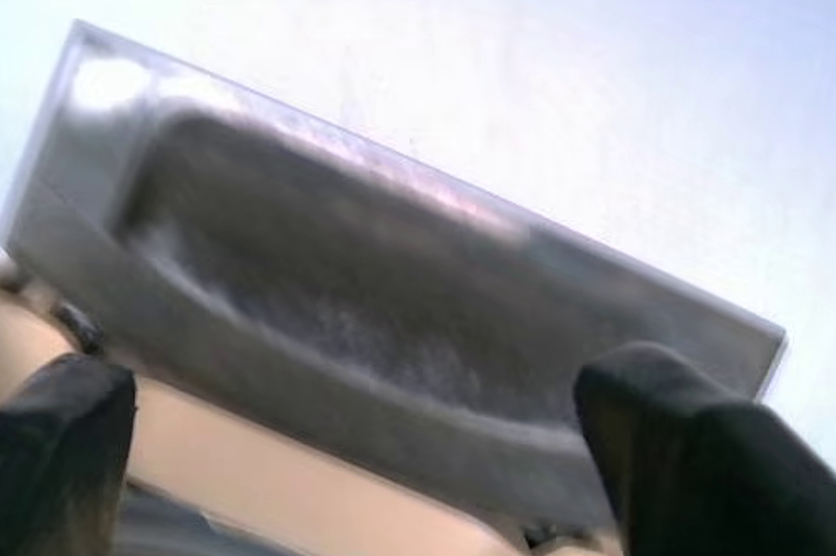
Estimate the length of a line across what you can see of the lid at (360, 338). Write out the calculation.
True span ~ 17.1 cm
Edge pixels: (313, 444), (436, 170)
Apparent span = sqrt((436 - 313)**2 + (444 - 170)**2) = 300 px
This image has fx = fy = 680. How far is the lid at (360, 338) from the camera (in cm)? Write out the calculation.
Distance from the camera = focal length * true span / apparent span = 680 * 17.1 / 300 = 38.8 cm
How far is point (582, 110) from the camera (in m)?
0.495
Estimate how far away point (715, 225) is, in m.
0.507
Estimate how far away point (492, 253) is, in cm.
37.7
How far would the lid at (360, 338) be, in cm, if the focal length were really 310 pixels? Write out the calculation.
Distance from the camera = focal length * true span / apparent span = 310 * 17.1 / 300 = 17.7 cm
